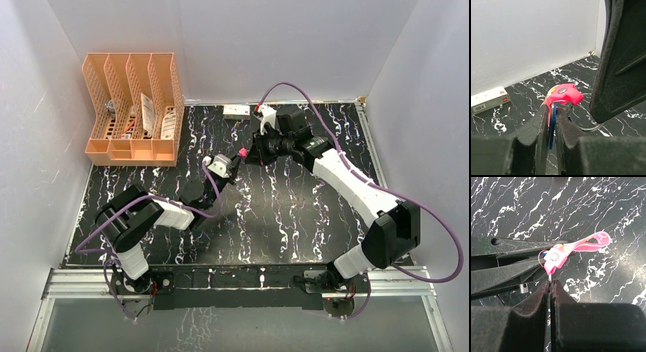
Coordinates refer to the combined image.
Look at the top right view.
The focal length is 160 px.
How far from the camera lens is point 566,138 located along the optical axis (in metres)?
0.08

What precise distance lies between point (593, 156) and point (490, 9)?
55.6 centimetres

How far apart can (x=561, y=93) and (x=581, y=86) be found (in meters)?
0.43

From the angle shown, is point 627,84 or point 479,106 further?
point 479,106

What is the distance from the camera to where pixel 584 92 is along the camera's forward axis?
1.709 ft

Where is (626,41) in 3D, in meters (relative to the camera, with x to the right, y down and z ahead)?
(0.042, -0.028, 0.098)

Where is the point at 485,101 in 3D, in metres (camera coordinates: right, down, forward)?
(-0.212, 0.041, 0.450)

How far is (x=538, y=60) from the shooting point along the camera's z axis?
2.134 feet

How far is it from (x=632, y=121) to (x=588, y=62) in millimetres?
381

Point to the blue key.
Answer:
[552, 122]

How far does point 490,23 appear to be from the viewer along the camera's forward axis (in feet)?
1.62

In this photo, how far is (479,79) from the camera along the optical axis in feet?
1.75

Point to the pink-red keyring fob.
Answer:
(564, 93)

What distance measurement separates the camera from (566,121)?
0.11 metres

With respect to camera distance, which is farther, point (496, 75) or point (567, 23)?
point (567, 23)

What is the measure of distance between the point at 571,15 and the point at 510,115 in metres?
0.49

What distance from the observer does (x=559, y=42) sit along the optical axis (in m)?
0.69

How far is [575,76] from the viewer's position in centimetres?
61.6

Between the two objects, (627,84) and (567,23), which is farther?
(567,23)
